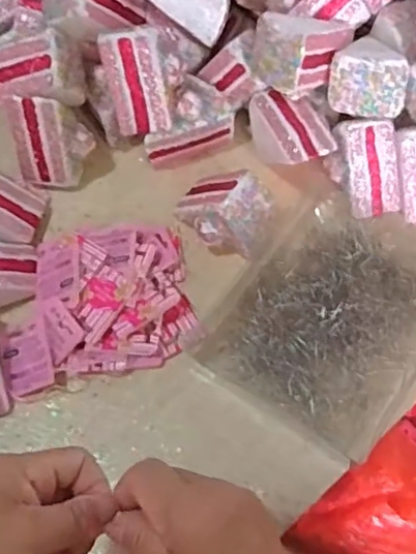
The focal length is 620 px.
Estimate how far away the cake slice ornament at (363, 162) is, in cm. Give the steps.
Opposite edges: (361, 119), (381, 215)
Actual size ≈ 9.4 cm
Size in pixels = sqrt((381 - 361)^2 + (215 - 119)^2) = 98 px
Depth = focal length * actual size / size in pixels = 620 * 9.4 / 98 = 59.5 cm
